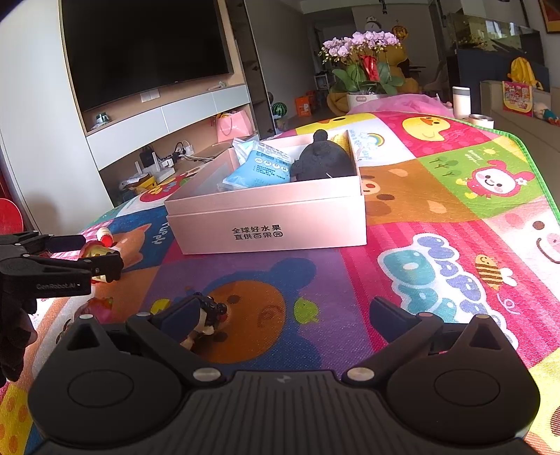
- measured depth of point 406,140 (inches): 17.8
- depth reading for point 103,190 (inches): 42.4
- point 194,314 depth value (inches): 4.2
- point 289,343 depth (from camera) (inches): 6.5
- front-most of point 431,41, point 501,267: point 501,267
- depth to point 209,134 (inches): 86.5
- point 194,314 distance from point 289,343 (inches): 3.2
